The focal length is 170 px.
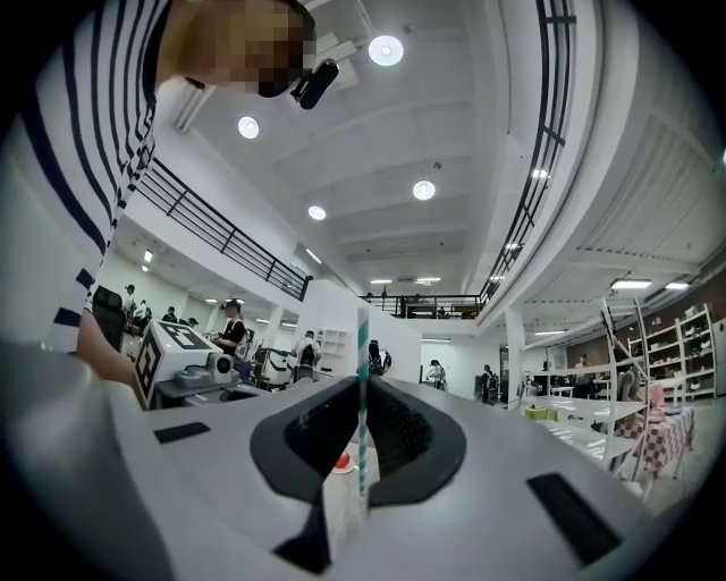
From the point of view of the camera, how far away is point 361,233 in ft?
21.890

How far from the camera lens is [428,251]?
23.093 feet

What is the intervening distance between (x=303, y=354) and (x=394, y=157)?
16.838 ft

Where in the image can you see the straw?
(363, 387)

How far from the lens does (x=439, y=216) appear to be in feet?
17.525

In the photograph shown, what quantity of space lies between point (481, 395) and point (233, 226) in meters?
8.967

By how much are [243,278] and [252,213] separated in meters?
1.896

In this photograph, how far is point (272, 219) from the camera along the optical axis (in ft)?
15.738

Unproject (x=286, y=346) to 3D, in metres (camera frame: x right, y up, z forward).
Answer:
(-3.634, -2.521, 7.317)

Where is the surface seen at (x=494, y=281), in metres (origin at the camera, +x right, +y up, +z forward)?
(3.700, 0.292, 4.246)

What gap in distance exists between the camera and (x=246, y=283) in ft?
12.984

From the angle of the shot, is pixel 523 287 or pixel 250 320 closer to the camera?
pixel 523 287

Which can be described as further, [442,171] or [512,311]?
[442,171]

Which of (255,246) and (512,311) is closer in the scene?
(512,311)

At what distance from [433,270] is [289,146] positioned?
7727mm

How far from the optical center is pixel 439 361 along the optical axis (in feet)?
18.487

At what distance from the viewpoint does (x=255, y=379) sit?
10.420ft

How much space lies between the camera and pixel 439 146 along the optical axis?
3.286 metres
